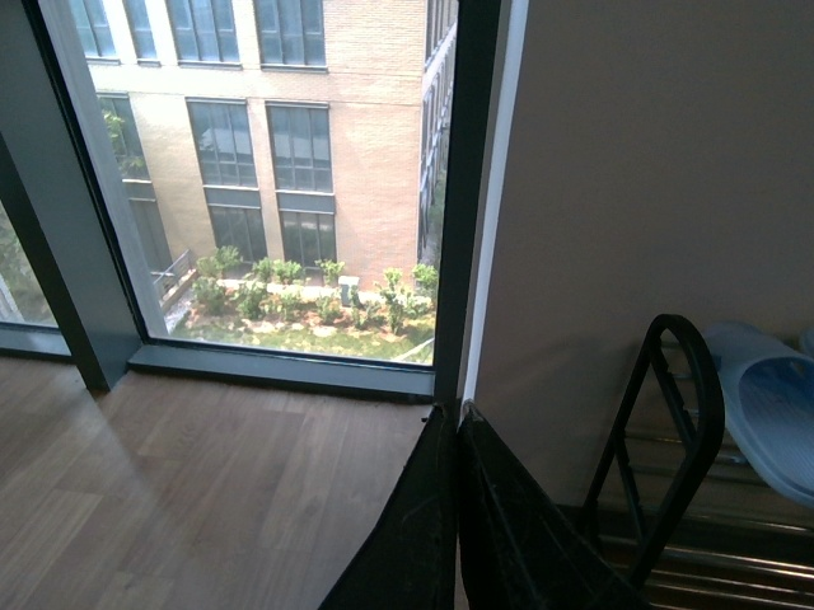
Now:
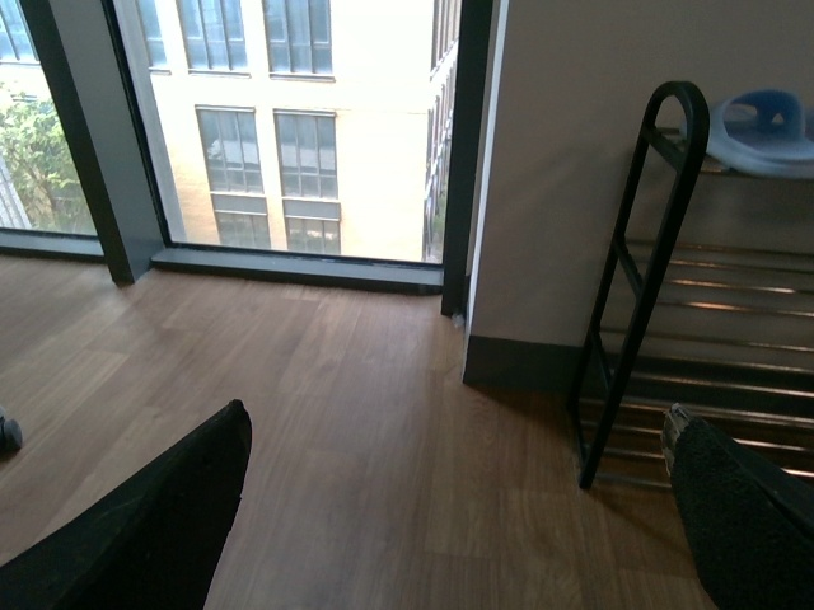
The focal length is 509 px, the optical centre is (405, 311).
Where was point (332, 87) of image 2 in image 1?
[325, 78]
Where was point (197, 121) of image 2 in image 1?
[188, 113]
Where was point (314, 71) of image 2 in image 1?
[307, 63]
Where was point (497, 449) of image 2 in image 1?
hidden
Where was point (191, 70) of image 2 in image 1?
[181, 62]
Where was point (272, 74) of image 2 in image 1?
[264, 65]
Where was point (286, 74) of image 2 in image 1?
[278, 65]
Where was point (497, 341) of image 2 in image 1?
hidden
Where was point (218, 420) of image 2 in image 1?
on the gripper
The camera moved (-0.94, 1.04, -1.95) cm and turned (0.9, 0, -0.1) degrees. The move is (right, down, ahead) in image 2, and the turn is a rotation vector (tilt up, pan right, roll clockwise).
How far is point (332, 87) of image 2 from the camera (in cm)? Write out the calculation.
Same point in image 1: (325, 78)
Lens distortion: small
Without the rotation = (325, 78) rotated by (-0.9, 0, 0.1) degrees = (326, 87)
Parallax in x = 326 − 332 = -6 px, too small to triangulate
Estimated depth ≈ 105.6 cm
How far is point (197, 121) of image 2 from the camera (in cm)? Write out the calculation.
Same point in image 1: (188, 113)
Lens distortion: small
Without the rotation = (188, 113) rotated by (-0.9, 0, 0.1) degrees = (190, 122)
Parallax in x = 190 − 197 = -7 px, too small to triangulate
Estimated depth ≈ 115.7 cm
